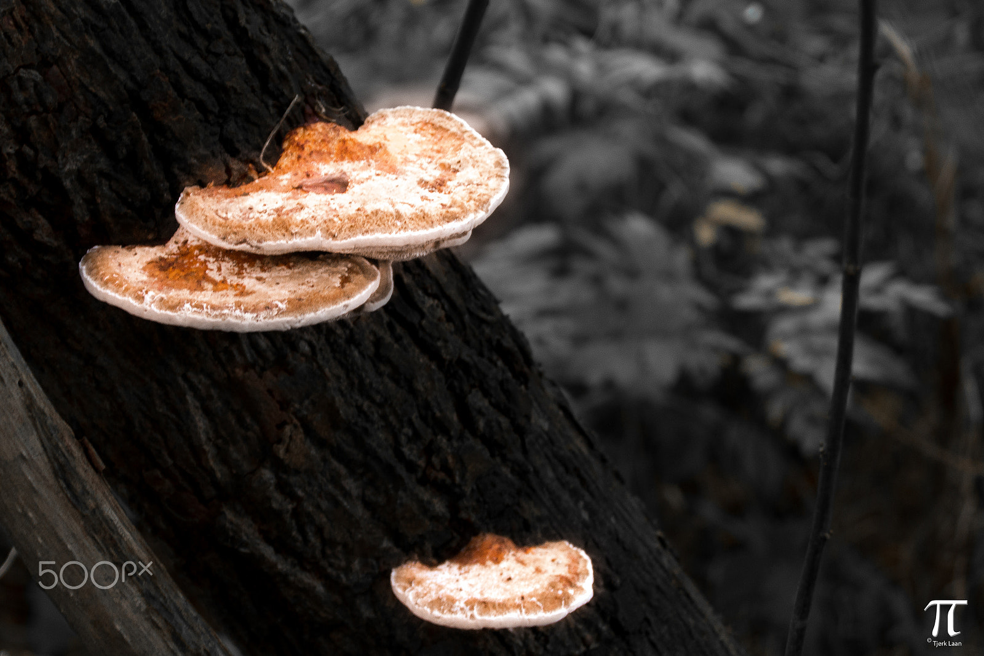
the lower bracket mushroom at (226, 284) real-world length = 0.10 m
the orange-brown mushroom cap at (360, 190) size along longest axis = 0.12 m
